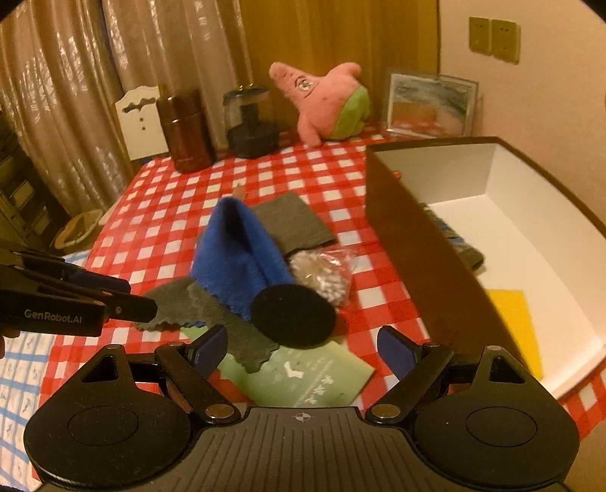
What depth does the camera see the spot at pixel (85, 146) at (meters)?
1.287
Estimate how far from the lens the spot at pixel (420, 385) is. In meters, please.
0.066
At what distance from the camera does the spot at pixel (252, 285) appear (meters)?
0.298
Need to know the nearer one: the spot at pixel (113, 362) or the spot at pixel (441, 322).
spot at pixel (113, 362)
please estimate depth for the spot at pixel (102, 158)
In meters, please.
1.390
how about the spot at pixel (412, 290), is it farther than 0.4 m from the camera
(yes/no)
No
